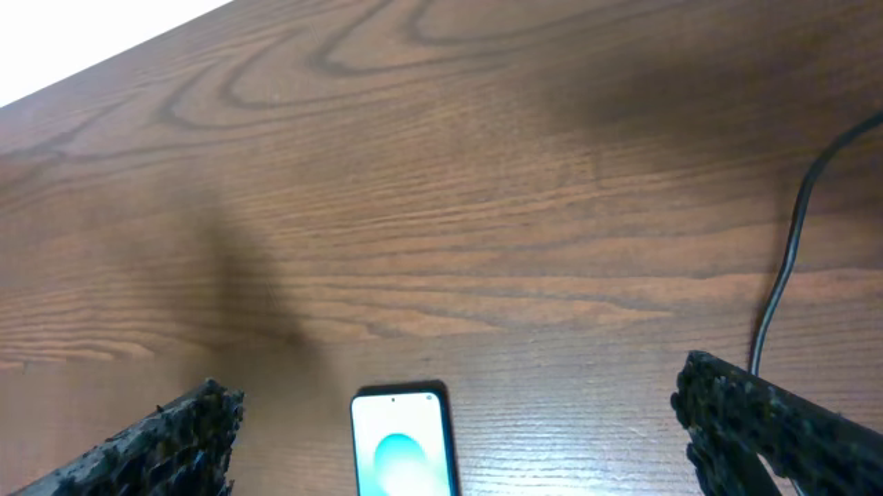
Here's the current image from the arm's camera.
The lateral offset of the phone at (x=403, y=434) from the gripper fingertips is 2.5 cm to the left.
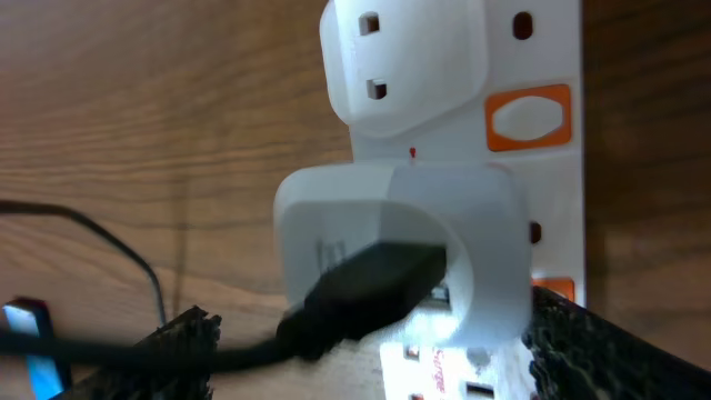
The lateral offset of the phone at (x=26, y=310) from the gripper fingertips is 30.5 cm to the left.
